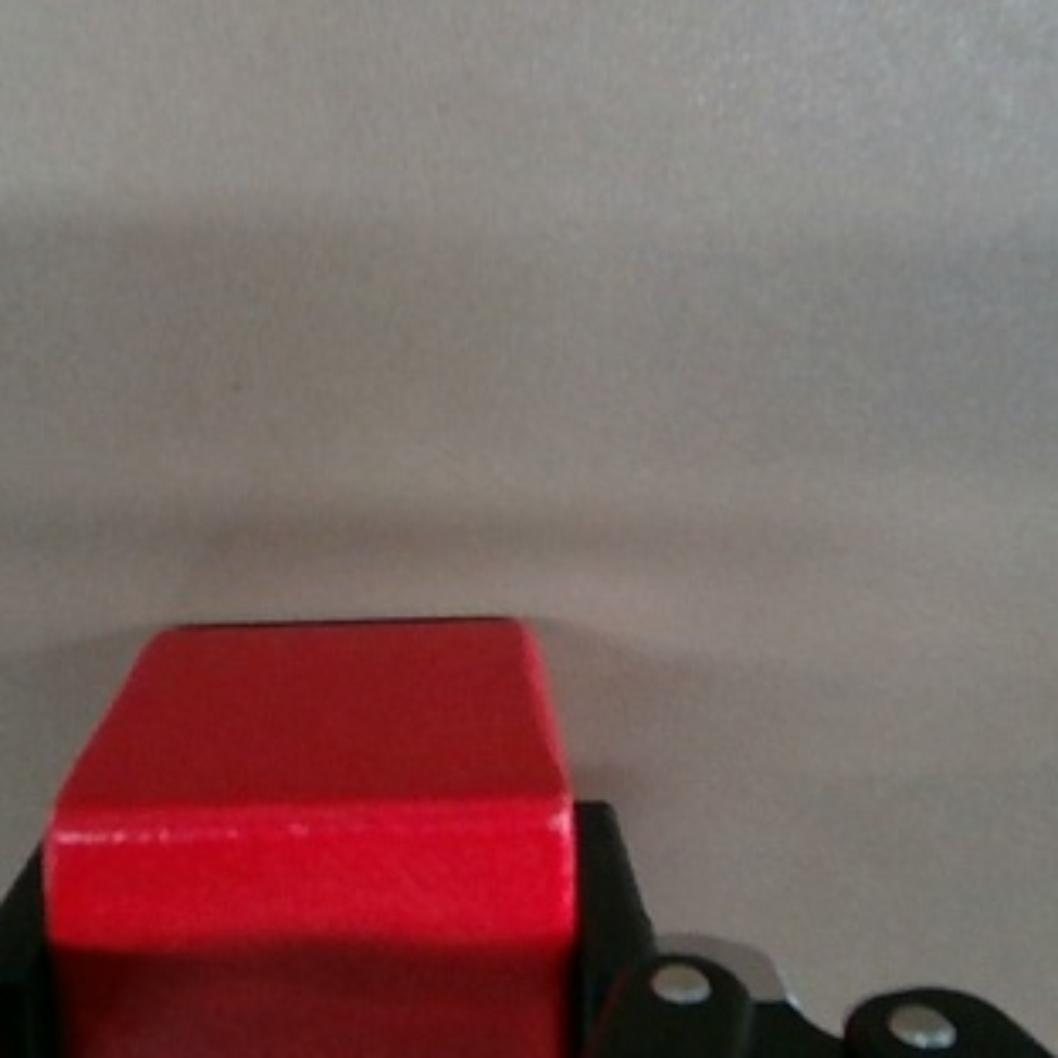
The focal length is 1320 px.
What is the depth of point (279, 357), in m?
0.16
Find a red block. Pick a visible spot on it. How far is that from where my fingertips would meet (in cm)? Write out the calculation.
Where the fingertips would meet: at (338, 871), depth: about 16.4 cm
Red block: at (310, 849), depth: about 12.3 cm
Forward = object depth - fingertip depth = 12.3 - 16.4 = -4.1 cm
Right of the fingertips: about 0.0 cm
Down from the fingertips: about -1.8 cm
Distance = sqrt(forward^2 + right^2 + down^2) = sqrt((-4.1)^2 + 0.0^2 + (-1.8)^2) = 4.5 cm
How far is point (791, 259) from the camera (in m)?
0.15
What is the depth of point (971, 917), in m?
0.17
